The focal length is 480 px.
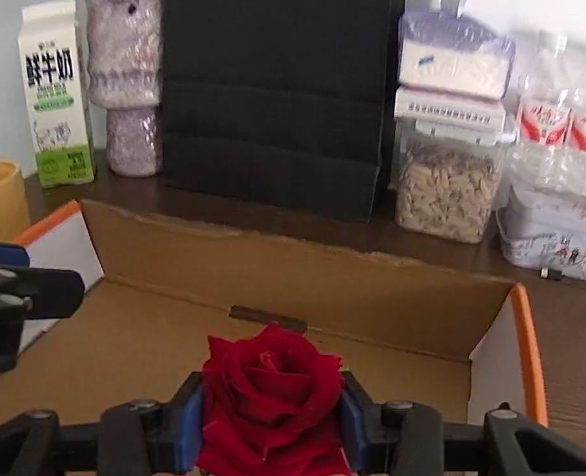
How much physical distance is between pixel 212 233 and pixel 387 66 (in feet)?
0.764

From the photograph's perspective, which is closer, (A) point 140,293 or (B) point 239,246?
(B) point 239,246

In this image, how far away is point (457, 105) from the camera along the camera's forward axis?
382mm

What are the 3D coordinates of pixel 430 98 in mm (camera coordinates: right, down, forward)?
(118, -120, 389)

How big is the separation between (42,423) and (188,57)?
48.7 centimetres

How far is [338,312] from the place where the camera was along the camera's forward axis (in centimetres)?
32.5

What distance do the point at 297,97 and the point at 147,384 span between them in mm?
318

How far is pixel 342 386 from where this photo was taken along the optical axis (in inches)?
4.82

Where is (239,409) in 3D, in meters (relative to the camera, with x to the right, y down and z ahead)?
(-0.014, 0.045, 0.121)

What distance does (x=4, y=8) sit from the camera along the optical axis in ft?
2.194

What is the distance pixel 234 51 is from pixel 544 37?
0.333m

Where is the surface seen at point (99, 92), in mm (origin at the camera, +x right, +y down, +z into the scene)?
(-233, -181, 533)

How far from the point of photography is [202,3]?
18.41 inches

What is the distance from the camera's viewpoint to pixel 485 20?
0.468 metres

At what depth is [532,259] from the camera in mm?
429

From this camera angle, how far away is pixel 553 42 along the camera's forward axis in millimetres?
426

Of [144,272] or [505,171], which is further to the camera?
[505,171]

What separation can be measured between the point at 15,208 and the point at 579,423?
1.627ft

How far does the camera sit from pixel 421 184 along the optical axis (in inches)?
18.05

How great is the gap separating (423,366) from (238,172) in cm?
31.2

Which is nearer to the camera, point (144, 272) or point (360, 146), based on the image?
point (144, 272)

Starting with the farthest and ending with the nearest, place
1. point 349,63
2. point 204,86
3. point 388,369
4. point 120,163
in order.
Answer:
1. point 120,163
2. point 204,86
3. point 349,63
4. point 388,369

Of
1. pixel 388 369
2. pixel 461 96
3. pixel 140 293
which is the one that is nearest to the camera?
pixel 388 369
